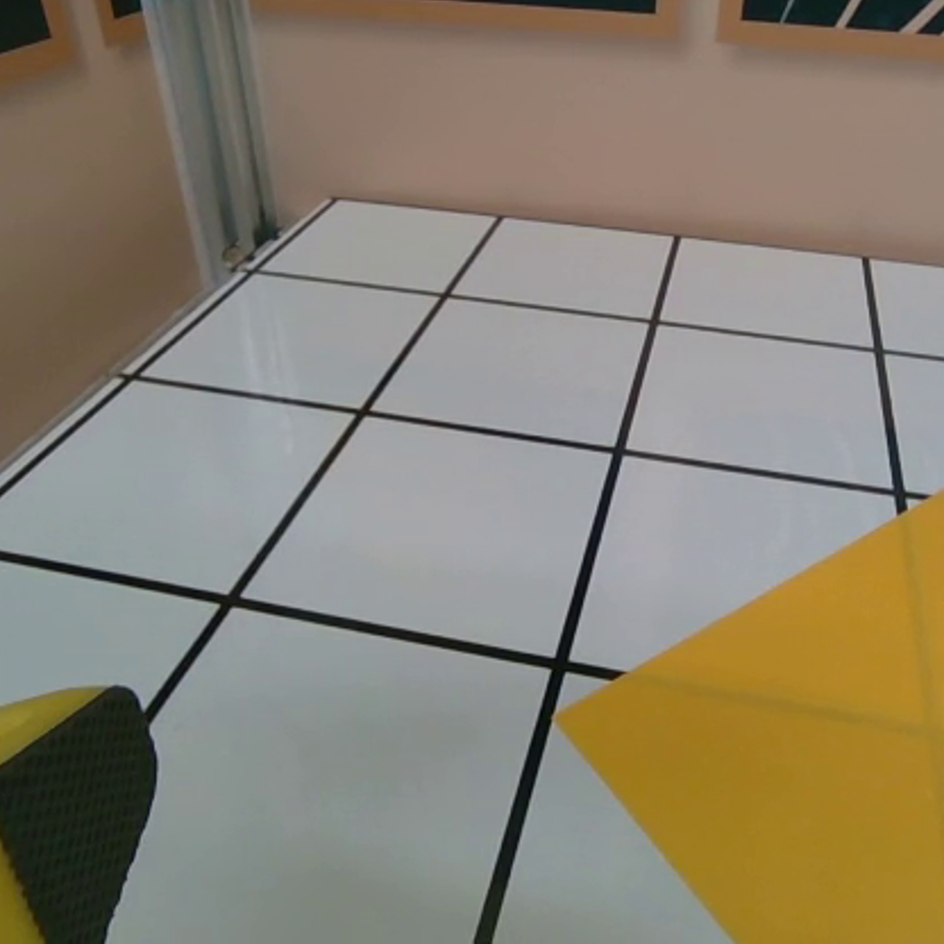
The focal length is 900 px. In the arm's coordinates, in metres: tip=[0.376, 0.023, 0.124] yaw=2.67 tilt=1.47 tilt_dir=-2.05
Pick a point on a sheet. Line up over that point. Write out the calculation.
Sheet: at (938, 697)
Spot straight below the gripper: below the image
Error right in the image ≈ 0.102 m
Error up in the image ≈ 0.102 m
Image right, in the arm's axes = (cos(yaw), sin(yaw)) = (cos(2.67), sin(2.67)) = (-0.891, 0.454)
Image up, in the arm's axes = (-sin(yaw), cos(yaw)) = (-0.454, -0.891)
Move = error right × image right + error up × image up = 0.102 × (-0.891, 0.454) + 0.102 × (-0.454, -0.891) = (-0.137, -0.045) m
Goal = tip + move = (0.376, 0.023) + (-0.137, -0.045) = (0.239, -0.022) m
Distance to move = √((-0.137)² + (-0.045)²) = 0.144 m
Lined up before the move (within 0.02 m)? 0.144 ≥ 0.02, so no
